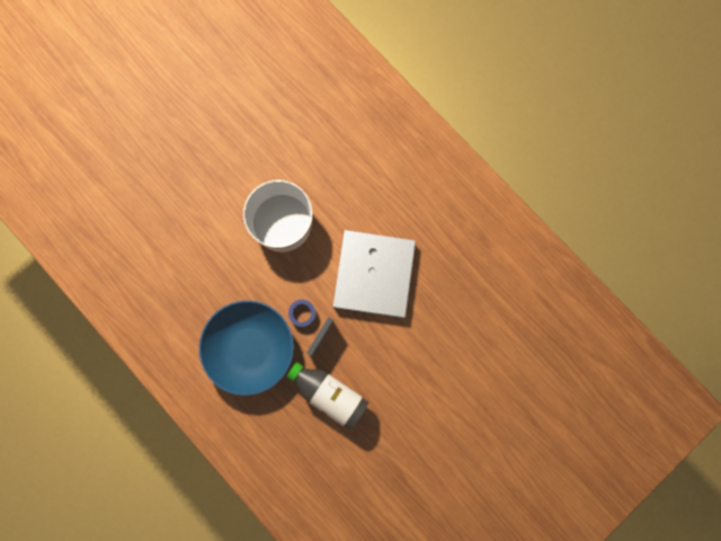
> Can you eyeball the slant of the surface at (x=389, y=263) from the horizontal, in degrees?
Roughly 0 degrees
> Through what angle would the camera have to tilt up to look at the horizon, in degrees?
Roughly 81 degrees
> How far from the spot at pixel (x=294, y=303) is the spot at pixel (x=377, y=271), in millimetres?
Roughly 156 millimetres
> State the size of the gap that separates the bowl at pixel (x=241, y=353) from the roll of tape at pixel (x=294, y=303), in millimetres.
Roughly 17 millimetres
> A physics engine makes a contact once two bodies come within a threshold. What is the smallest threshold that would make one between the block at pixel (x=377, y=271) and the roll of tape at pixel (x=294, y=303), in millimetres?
Roughly 31 millimetres
